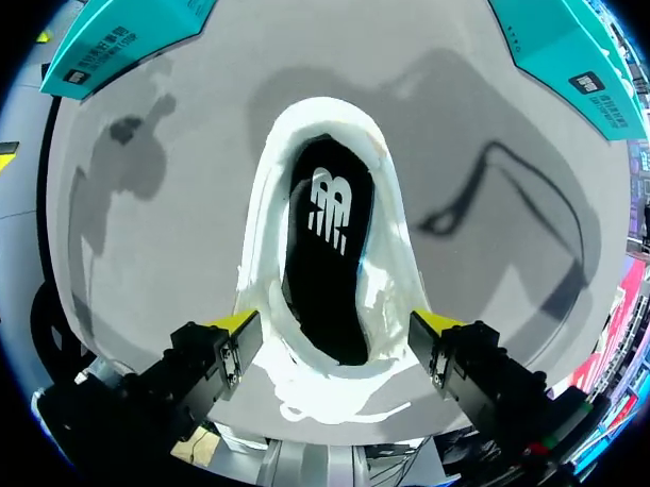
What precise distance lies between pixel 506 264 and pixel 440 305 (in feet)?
0.314

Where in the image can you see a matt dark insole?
[322,287]

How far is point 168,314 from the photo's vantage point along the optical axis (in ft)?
0.764

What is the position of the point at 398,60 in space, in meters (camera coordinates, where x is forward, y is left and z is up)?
(0.160, -0.071, 0.181)

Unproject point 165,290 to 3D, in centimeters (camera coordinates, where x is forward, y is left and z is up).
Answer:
(22.6, 19.9, -6.1)

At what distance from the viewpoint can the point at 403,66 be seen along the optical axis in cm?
16.1

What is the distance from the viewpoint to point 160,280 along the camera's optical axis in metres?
0.224

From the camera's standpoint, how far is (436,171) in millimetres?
183

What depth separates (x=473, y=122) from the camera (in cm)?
16.8

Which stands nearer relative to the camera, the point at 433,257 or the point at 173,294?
the point at 433,257

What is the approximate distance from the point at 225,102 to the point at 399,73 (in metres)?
0.175

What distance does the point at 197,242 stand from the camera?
0.210 m

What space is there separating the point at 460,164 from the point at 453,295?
13.4 centimetres

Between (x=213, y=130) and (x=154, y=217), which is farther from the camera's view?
(x=154, y=217)

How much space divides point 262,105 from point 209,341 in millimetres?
199

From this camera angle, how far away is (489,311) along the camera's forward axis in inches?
8.20

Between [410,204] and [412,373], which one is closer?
[410,204]

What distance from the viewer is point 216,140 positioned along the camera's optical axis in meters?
0.188
